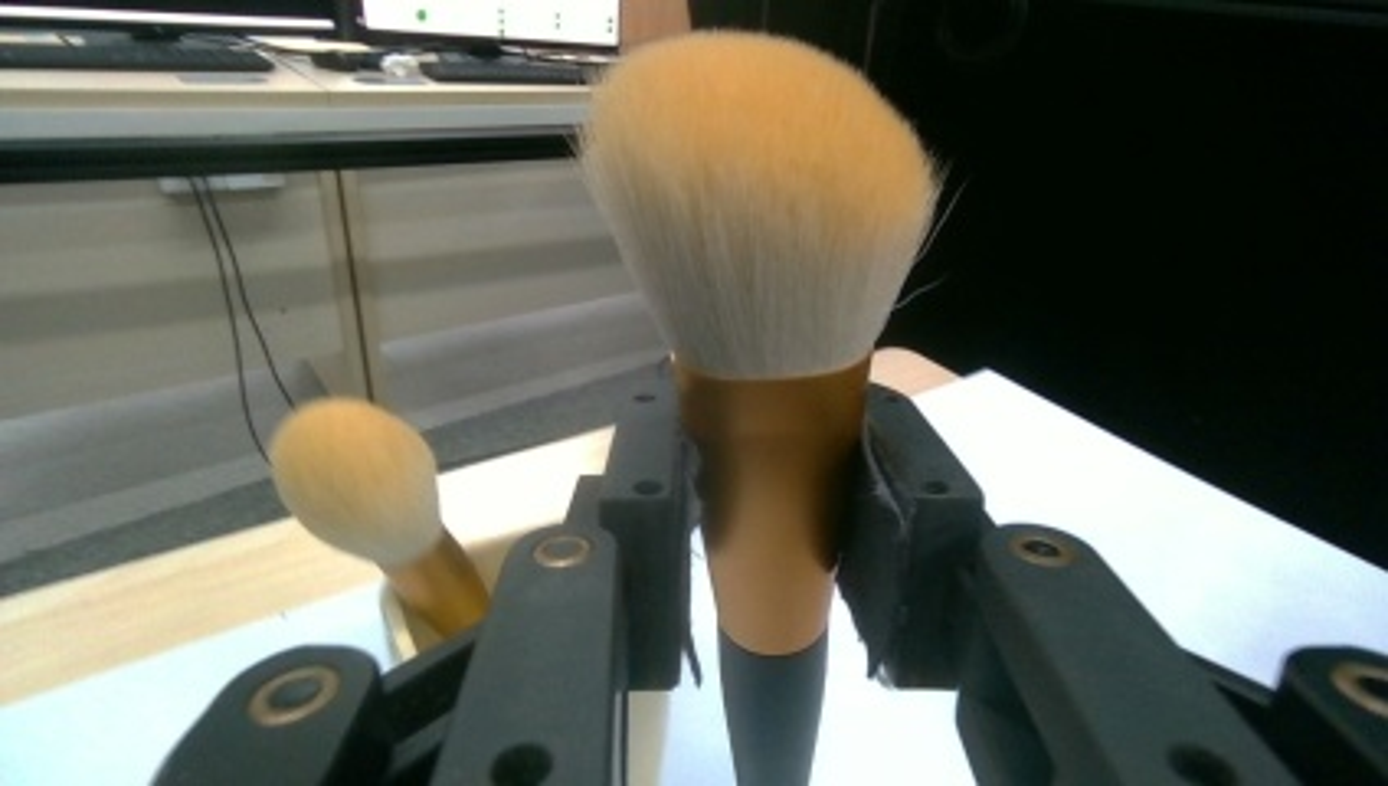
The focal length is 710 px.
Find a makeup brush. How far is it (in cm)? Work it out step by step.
Position in the image: (355, 466)
Opposite edges: (351, 552), (434, 469)
Apparent size = sqrt((434 - 351)**2 + (552 - 469)**2) = 117 px
Physical size ~ 3.3 cm
Distance = focal length * physical size / apparent size = 710 * 3.3 / 117 = 20.0 cm
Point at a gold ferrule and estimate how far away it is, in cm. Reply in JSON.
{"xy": [774, 430], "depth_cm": 8.4}
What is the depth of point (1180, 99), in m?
1.067
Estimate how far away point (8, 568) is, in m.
1.164
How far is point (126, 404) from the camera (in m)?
1.211
